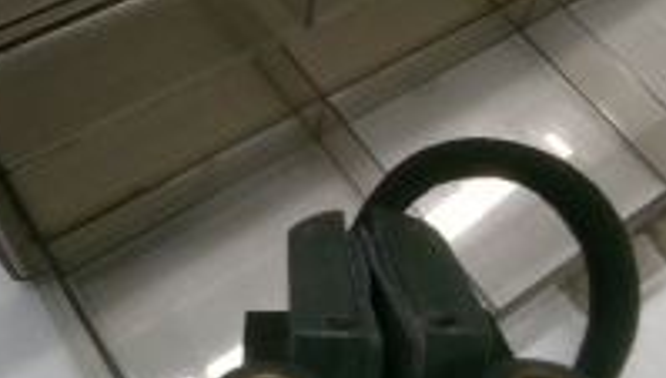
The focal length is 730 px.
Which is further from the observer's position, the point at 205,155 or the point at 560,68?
the point at 560,68

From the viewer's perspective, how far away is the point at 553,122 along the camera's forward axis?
0.205 m

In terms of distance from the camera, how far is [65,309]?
0.534 feet

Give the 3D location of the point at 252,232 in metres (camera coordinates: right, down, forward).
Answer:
(-0.020, 0.011, 0.178)

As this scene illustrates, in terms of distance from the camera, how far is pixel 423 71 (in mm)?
204

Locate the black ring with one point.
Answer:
(590, 245)

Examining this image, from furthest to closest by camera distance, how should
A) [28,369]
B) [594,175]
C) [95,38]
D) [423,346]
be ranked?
1. [594,175]
2. [28,369]
3. [95,38]
4. [423,346]

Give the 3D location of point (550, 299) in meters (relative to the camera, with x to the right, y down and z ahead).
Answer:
(0.052, 0.027, 0.176)

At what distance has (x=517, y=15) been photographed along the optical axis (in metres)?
0.216

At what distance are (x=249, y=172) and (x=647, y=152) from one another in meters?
0.108

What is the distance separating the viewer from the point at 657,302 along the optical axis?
18.0cm

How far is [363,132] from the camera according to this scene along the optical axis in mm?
197

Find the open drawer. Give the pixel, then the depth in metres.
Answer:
[486, 95], 0.208 metres

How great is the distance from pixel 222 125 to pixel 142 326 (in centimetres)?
5.0

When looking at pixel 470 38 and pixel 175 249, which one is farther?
pixel 470 38

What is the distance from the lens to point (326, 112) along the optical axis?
189mm

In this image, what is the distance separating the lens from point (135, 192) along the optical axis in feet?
0.542

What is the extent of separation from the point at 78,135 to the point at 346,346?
9.0 centimetres
